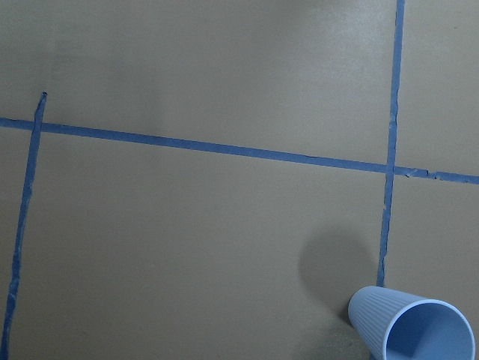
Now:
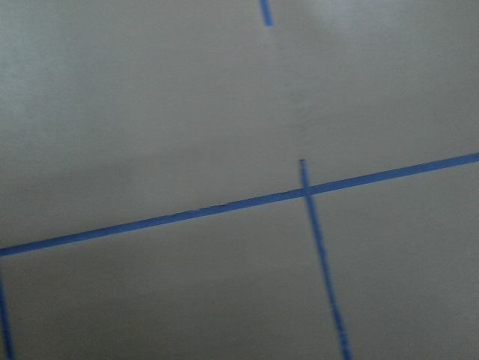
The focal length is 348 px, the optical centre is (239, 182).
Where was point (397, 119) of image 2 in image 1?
[154, 86]
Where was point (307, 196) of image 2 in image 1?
[35, 131]
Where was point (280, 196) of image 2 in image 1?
[6, 121]
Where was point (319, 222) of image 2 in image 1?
[37, 161]
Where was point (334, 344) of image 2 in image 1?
[5, 289]
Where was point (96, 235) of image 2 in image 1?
out of view
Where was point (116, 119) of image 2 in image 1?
out of view
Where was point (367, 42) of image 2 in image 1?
[154, 1]
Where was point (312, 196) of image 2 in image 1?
[40, 133]
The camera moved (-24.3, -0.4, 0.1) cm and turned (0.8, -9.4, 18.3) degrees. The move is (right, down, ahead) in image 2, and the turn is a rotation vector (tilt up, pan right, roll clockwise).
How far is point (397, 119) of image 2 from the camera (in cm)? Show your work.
In image 1: (154, 86)
Lens distortion: small
Corrected for the turn = (154, 86) rotated by (-0.8, 9.4, -18.3) degrees = (188, 116)
Parallax in x = 188 - 397 = -209 px
Pixels from centre = 188 - 239 = -51 px
Depth = (focal length * move right - pixels from centre * move ahead) / parallax = (348 * (-24.3) - (-51) * 0.1) / (-209) = (-8456.4 - (-5.1)) / (-209) = -8451.3 / (-209) = 40.4 cm
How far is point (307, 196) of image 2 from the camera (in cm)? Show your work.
In image 1: (35, 131)
Lens distortion: small
Corrected for the turn = (35, 131) rotated by (-0.8, 9.4, -18.3) degrees = (101, 192)
Parallax in x = 101 - 307 = -206 px
Pixels from centre = 101 - 239 = -138 px
Depth = (focal length * move right - pixels from centre * move ahead) / parallax = (348 * (-24.3) - (-138) * 0.1) / (-206) = (-8456.4 - (-13.8)) / (-206) = -8442.6 / (-206) = 41.0 cm
